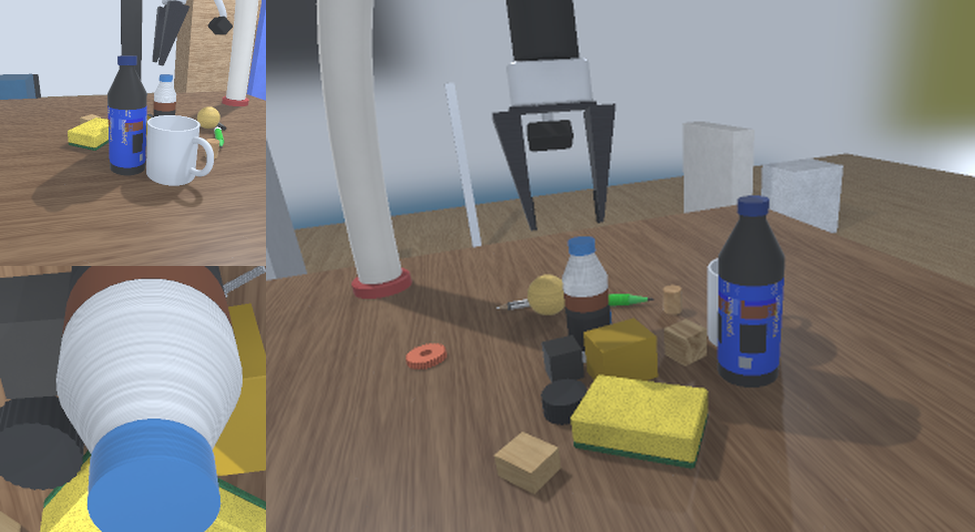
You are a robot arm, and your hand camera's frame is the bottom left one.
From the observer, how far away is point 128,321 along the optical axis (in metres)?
0.155

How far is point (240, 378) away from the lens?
16.9 centimetres

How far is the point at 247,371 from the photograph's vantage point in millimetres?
234

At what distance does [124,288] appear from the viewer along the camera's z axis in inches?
6.48

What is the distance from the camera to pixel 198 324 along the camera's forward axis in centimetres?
15.7
